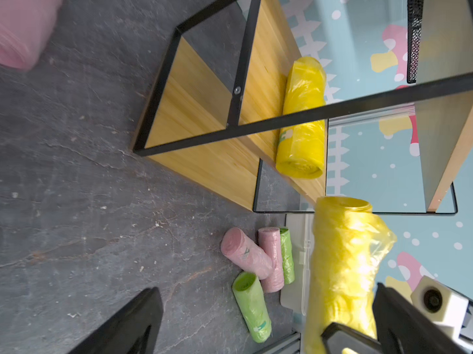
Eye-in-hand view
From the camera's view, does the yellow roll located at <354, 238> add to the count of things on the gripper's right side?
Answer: Yes.
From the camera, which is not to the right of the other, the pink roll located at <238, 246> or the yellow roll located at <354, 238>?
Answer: The pink roll.
